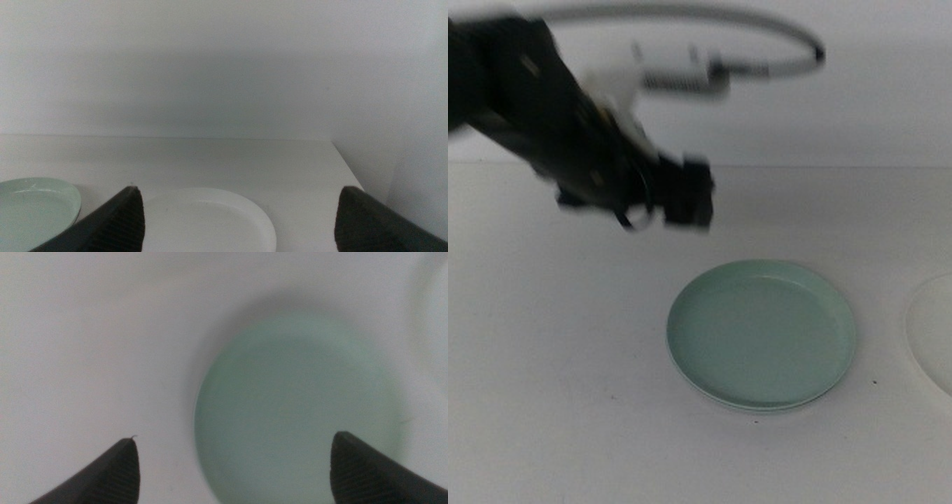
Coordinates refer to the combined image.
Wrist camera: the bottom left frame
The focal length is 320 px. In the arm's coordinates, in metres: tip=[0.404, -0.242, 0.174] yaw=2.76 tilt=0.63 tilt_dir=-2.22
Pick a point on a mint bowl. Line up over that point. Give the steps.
Mint bowl: at (297, 407)
Where the gripper would land: (198, 454)
Error right in the picture ≈ 0.089 m
Error up in the picture ≈ 0.038 m
Picture right, in the arm's axes = (cos(yaw), sin(yaw)) = (cos(2.76), sin(2.76)) = (-0.928, 0.372)
Picture up, in the arm's axes = (-sin(yaw), cos(yaw)) = (-0.372, -0.928)
Move = error right * picture right + error up * picture up = 0.089 * (-0.928, 0.372) + 0.038 * (-0.372, -0.928) = (-0.097, -0.002) m
New position = tip + move = (0.404, -0.242) + (-0.097, -0.002) = (0.307, -0.244) m
Distance to move = sqrt((-0.097)^2 + (-0.002)^2) = 0.097 m
Lined up before moving (within 0.02 m)? 0.097 >= 0.02, so no
